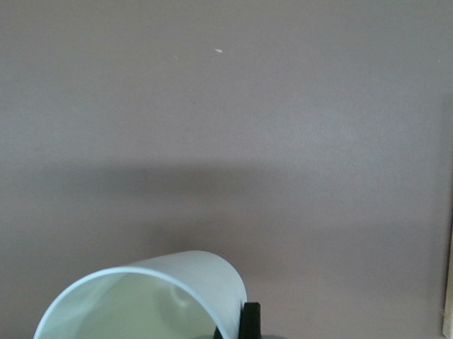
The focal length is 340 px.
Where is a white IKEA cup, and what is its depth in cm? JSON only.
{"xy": [159, 302], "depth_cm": 20.8}
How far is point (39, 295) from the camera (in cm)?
33.2
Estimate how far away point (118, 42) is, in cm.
30.6
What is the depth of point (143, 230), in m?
0.32
